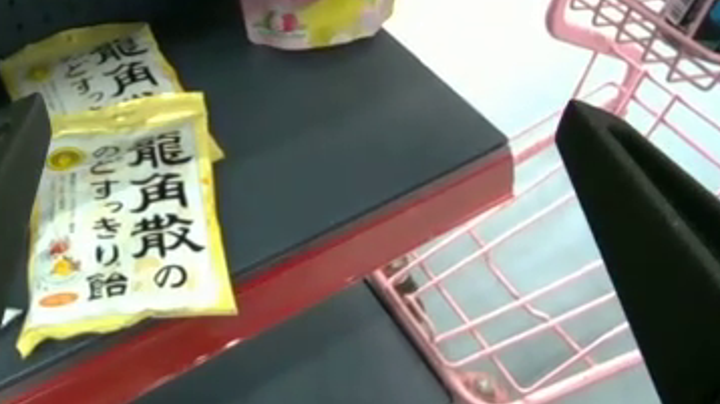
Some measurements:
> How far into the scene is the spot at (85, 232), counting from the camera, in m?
Around 0.406 metres.
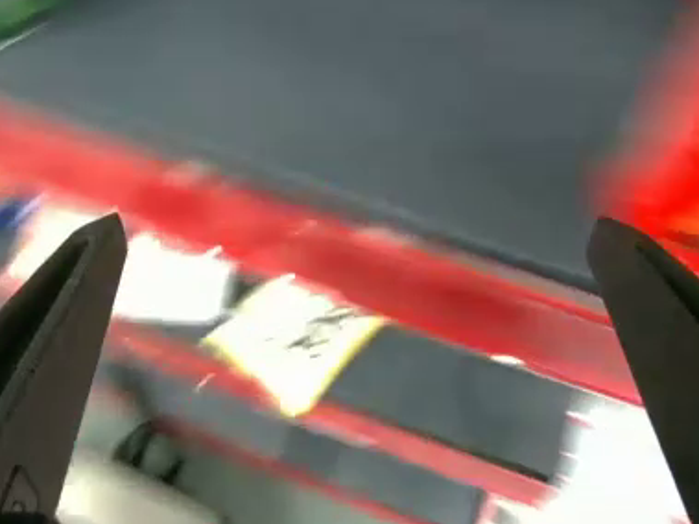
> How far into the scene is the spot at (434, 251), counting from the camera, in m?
Around 0.231 metres.
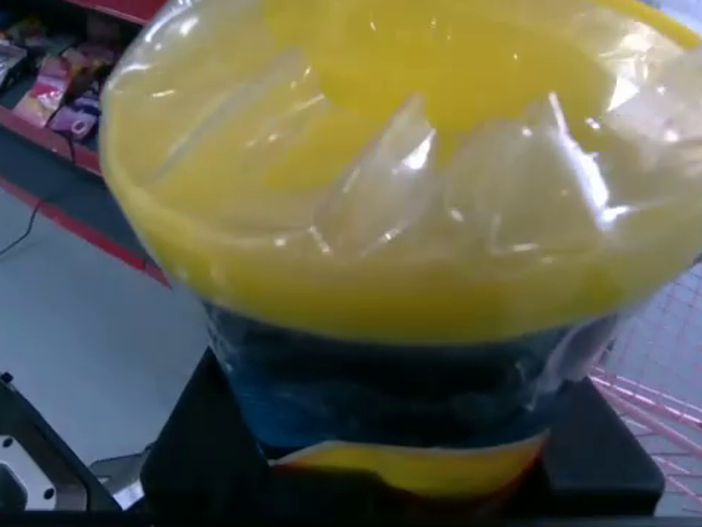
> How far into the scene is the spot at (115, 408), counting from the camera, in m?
Around 1.202 metres.
